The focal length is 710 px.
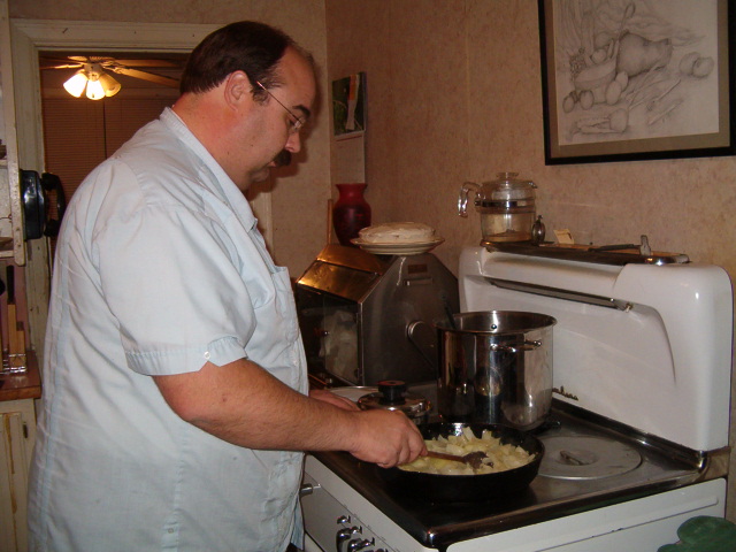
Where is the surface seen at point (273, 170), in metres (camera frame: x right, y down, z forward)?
(-0.40, -0.44, 2.97)

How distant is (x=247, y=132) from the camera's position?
1.16 metres

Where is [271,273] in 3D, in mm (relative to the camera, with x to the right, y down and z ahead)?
(-157, -5, 1151)

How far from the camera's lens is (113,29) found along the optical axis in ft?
8.91

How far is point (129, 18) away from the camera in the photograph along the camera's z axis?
274 centimetres

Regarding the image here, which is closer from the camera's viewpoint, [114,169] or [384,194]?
[114,169]

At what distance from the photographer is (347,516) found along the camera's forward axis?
128 centimetres

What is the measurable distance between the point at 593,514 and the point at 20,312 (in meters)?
2.34

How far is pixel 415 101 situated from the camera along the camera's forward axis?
2.30 meters

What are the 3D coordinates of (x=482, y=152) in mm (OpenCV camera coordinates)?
(315, -341, 1945)

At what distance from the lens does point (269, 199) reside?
118 inches

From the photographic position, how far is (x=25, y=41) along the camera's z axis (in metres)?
2.62

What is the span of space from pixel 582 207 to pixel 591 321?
30cm

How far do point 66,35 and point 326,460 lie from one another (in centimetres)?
208

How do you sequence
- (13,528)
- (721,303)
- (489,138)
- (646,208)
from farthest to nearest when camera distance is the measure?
(13,528)
(489,138)
(646,208)
(721,303)

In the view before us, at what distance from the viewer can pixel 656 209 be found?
1383 mm

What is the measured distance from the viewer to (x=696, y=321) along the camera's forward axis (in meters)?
1.15

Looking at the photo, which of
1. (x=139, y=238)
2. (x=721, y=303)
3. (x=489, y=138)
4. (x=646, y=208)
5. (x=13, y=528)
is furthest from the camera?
(x=13, y=528)

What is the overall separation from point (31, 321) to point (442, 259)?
63.3 inches

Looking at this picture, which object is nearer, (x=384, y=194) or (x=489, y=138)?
(x=489, y=138)

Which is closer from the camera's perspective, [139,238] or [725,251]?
[139,238]

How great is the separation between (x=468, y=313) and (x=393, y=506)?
24.3 inches

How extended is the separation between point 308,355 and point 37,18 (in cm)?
162
